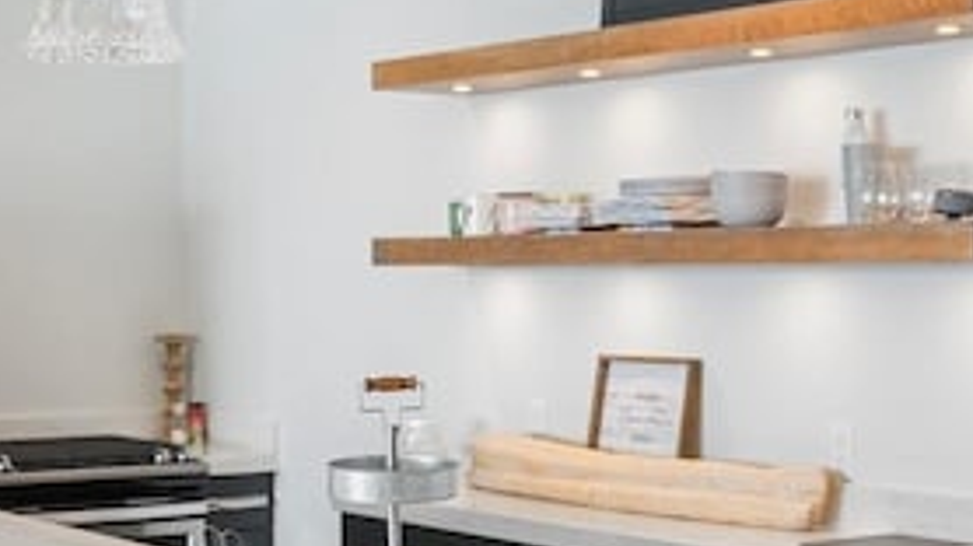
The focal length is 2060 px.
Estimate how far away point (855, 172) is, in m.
4.320
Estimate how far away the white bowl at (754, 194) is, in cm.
448.8
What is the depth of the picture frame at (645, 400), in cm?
498.8
